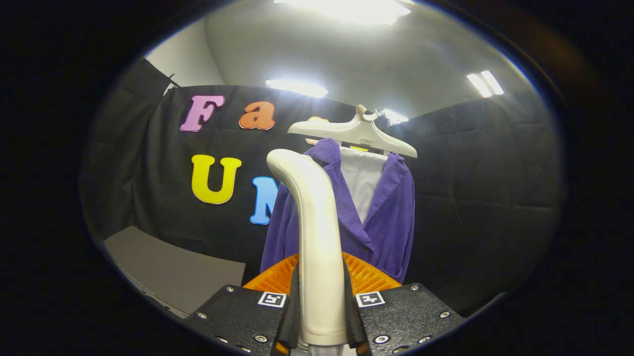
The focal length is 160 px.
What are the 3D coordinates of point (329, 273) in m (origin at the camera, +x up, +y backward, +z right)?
(-0.064, -0.088, 0.005)

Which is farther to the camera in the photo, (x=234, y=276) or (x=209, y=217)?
(x=209, y=217)

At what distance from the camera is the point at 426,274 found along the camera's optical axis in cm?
57.5

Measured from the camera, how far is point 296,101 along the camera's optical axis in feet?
3.072

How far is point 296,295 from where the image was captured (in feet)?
0.231

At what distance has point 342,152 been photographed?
0.359 metres

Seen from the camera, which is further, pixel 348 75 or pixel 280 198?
pixel 348 75

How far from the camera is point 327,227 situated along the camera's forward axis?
11.4 centimetres

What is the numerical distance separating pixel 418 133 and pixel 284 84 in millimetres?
2113

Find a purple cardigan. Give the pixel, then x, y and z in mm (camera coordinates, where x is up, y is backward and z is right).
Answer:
[392, 217], at (-91, -359, 170)

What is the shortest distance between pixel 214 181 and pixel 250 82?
7.334 feet

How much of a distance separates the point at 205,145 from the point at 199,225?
52.7 centimetres

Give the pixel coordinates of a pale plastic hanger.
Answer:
(354, 132)

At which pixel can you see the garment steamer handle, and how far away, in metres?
(313, 237), 0.108 metres

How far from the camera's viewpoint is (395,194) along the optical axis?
1.184ft

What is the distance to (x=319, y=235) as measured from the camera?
0.109 m

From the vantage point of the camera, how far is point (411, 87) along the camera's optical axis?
1757 millimetres

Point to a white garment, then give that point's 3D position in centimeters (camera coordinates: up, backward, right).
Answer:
[363,181], at (0.9, -36.7, 9.8)

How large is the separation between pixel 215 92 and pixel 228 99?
0.145 m

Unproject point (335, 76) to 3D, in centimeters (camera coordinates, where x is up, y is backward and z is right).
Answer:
(177.1, -183.1, 20.4)

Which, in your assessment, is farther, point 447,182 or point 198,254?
point 447,182
